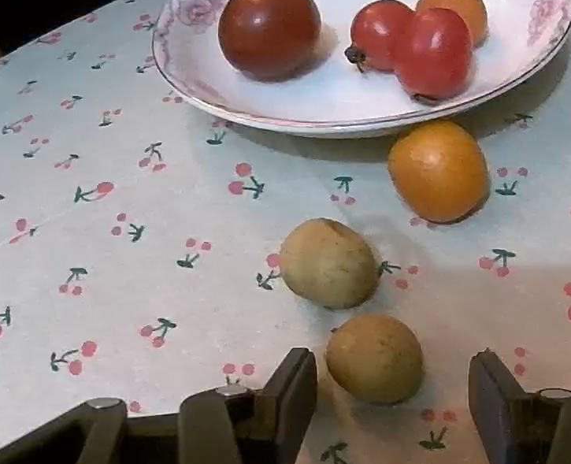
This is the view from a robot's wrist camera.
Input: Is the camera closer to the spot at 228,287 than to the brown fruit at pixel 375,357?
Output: No
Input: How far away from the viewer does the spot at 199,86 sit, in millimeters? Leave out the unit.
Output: 233
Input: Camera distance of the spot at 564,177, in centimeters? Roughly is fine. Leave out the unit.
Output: 20
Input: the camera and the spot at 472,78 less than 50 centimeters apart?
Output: Yes
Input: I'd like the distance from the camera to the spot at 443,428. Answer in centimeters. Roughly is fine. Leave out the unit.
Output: 16
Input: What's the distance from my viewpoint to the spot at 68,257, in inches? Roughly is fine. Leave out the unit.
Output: 9
